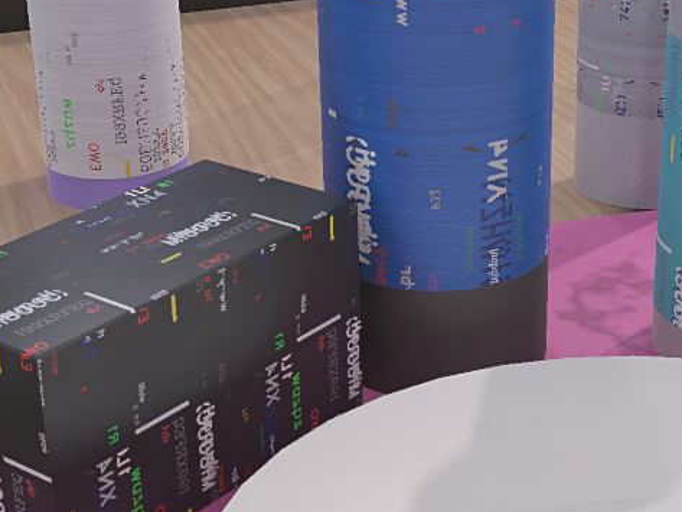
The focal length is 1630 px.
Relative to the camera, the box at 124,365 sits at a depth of 17 inches.
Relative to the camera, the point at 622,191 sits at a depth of 27 inches.
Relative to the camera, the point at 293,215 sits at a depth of 20 inches.
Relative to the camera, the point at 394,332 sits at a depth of 21 inches.
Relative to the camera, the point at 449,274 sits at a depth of 21 inches.
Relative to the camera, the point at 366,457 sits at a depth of 19 inches.
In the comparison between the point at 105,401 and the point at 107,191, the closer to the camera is the point at 105,401.
